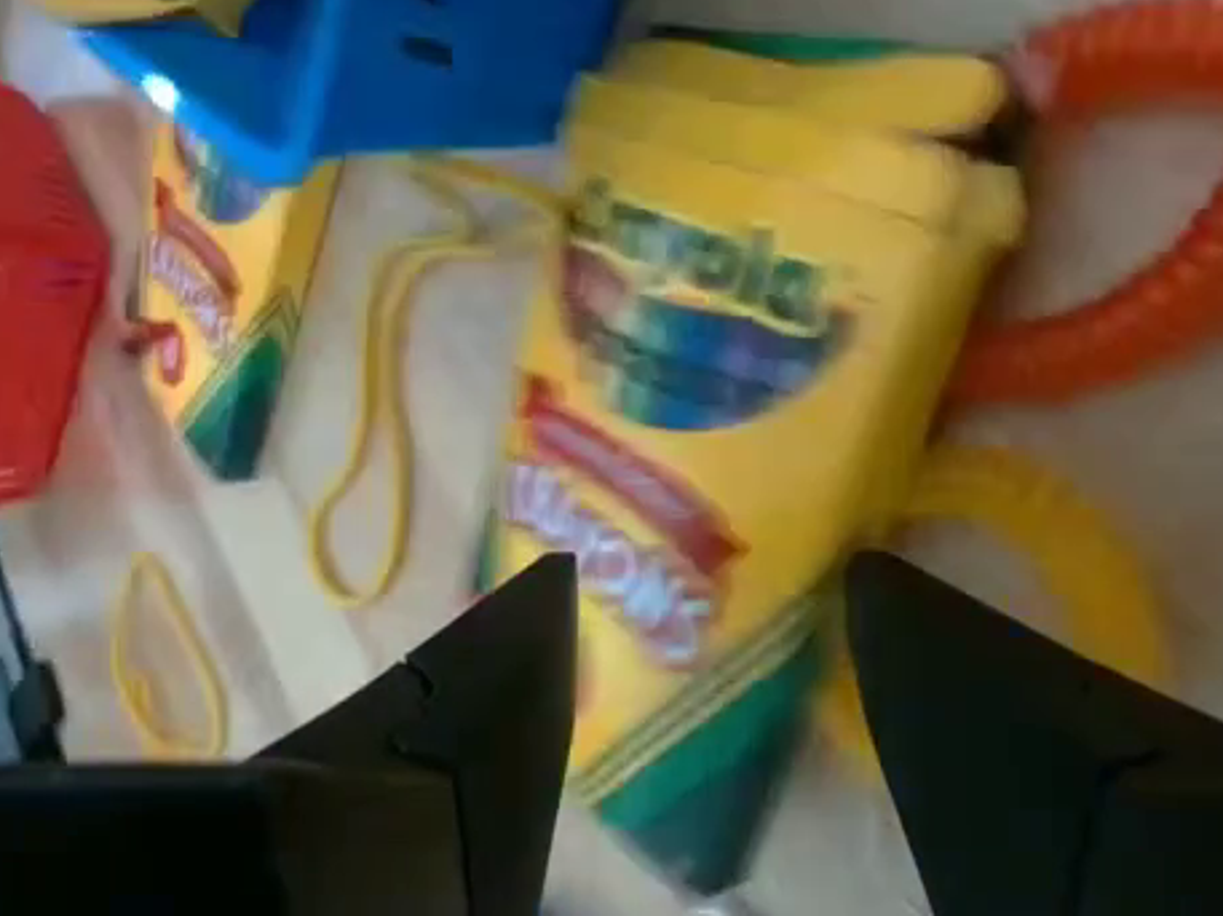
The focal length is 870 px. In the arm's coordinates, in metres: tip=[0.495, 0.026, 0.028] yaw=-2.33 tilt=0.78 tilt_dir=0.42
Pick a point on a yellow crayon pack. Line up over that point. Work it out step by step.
Yellow crayon pack: pixel (721, 499)
Spot straight below the gripper: (730, 577)
Gap right in the image ≈ -0.001 m
Gap up in the image ≈ 0.010 m
Image right, in the arm's axes = (cos(yaw), sin(yaw)) = (cos(-2.33), sin(-2.33)) = (-0.688, -0.725)
Image up, in the arm's axes = (-sin(yaw), cos(yaw)) = (0.725, -0.688)
Move = gap right × image right + gap up × image up = -0.001 × (-0.688, -0.725) + 0.010 × (0.725, -0.688) = (0.008, -0.006) m
Target = tip + move = (0.495, 0.026) + (0.008, -0.006) = (0.503, 0.020) m
Distance to move = √(0.008² + (-0.006)²) = 0.010 m
Lined up already (within 0.02 m)? 0.010 < 0.02, so yes
